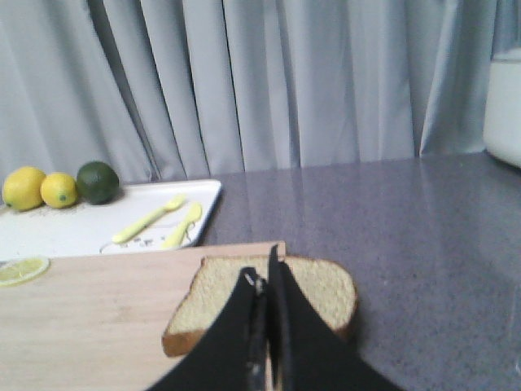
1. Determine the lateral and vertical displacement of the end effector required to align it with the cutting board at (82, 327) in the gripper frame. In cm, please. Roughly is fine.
Move 15 cm to the left and 16 cm down.
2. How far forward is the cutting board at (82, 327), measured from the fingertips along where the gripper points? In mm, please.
Looks like 176 mm.
